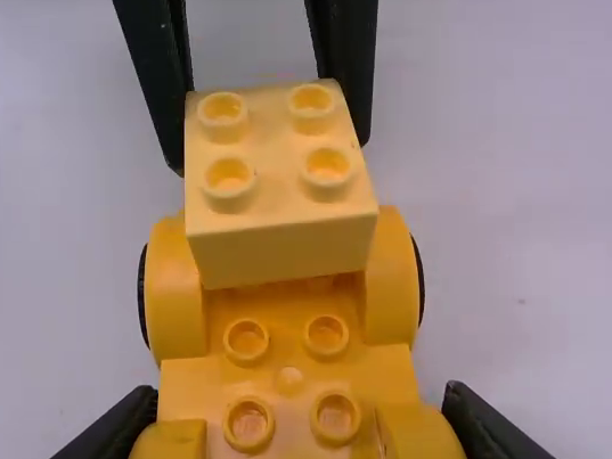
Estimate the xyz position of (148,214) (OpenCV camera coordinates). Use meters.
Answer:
(-0.048, -0.004, 0.135)

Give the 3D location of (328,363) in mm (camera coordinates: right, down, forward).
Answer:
(5, 27, 88)

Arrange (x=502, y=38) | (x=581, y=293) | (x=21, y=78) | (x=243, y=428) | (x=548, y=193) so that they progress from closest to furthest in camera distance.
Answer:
1. (x=243, y=428)
2. (x=581, y=293)
3. (x=548, y=193)
4. (x=21, y=78)
5. (x=502, y=38)

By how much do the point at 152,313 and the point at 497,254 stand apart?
0.097 meters

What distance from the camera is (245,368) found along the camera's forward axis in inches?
3.43

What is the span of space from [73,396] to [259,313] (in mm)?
51

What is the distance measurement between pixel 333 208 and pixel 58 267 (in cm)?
9.0

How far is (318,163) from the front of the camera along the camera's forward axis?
0.258 feet

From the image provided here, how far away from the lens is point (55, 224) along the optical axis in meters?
0.131

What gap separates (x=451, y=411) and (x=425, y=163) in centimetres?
9.1

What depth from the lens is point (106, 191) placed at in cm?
13.9

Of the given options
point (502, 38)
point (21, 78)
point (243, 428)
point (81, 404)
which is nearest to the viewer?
point (243, 428)

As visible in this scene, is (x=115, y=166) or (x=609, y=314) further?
(x=115, y=166)

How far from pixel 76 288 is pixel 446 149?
0.406ft

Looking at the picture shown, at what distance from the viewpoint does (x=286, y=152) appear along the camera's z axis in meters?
0.081

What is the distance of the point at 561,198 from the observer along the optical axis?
0.472 ft

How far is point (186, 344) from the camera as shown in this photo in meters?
0.088

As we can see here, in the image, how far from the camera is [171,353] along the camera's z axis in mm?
88

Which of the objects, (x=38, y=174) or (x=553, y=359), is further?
(x=38, y=174)

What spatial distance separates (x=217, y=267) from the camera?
0.080m

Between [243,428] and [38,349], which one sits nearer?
[243,428]

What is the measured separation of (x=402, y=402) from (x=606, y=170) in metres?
0.121

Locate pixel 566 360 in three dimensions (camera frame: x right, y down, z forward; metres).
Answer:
(0.066, 0.033, 0.113)
